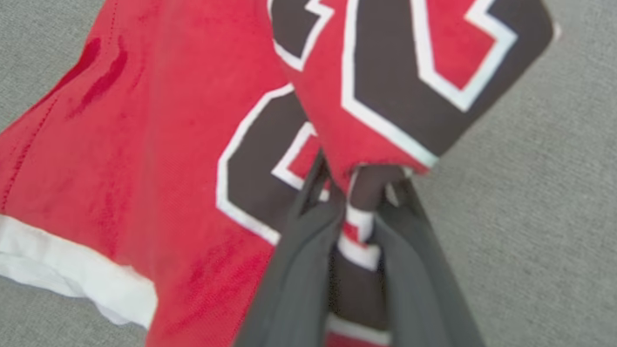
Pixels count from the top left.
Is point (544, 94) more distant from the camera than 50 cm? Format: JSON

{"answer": false}

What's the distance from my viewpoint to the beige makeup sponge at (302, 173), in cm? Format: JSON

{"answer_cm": null}

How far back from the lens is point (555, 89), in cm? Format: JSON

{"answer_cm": 22.5}

